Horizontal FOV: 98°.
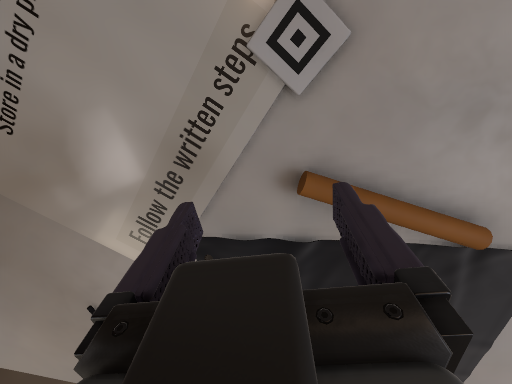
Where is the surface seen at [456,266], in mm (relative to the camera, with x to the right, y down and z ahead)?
(262, 97, 292)

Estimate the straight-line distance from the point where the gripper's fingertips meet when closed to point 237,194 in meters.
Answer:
0.117

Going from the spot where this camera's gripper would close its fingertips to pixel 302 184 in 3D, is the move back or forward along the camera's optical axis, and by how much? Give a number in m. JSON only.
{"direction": "forward", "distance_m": 0.082}

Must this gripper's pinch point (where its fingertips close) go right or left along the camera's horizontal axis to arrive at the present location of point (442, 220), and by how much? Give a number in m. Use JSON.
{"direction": "right", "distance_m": 0.198}

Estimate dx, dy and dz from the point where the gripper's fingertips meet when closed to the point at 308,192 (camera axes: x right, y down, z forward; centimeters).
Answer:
(5.0, -1.2, 7.8)

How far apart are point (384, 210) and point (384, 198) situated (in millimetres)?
13

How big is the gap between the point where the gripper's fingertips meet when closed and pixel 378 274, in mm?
87

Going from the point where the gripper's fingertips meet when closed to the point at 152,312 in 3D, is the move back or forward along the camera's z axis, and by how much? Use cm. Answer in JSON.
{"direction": "back", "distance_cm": 8.7}

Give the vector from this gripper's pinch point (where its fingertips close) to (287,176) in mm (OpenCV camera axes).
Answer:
(31, -30, 100)

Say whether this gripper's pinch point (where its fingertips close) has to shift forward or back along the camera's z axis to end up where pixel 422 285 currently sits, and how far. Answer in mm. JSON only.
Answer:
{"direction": "back", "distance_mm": 85}

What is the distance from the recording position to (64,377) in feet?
1.538

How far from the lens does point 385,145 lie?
237 mm

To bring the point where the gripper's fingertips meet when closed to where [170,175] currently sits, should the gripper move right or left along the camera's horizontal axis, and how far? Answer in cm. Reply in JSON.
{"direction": "left", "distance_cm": 10.5}

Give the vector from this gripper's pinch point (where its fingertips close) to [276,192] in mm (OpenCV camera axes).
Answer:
(19, -12, 109)

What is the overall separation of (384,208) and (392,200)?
15mm

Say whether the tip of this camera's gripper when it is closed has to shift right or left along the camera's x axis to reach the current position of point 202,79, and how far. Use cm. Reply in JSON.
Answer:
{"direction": "left", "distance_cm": 5.7}

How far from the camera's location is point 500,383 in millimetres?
392

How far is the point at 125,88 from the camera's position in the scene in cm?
22.5

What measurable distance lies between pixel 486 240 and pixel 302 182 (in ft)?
0.701

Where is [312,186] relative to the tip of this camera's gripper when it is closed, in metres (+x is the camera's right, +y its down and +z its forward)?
(0.054, -0.018, 0.074)
